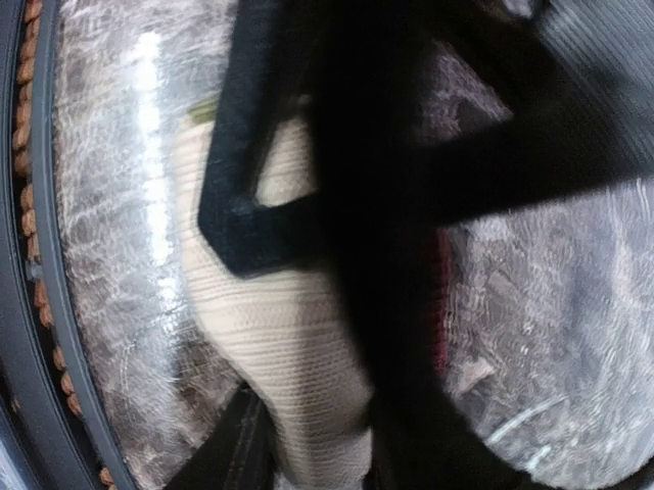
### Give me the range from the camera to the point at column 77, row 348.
Seen from the camera, the point at column 77, row 348 lies at a depth of 8.8 centimetres.

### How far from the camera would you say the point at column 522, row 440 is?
The camera sees the point at column 522, row 440 at a depth of 12.0 centimetres.

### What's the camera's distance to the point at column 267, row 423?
The point at column 267, row 423 is at a depth of 6.3 centimetres.

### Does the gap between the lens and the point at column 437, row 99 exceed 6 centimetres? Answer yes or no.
Yes

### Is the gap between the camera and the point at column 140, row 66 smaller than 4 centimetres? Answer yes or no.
No

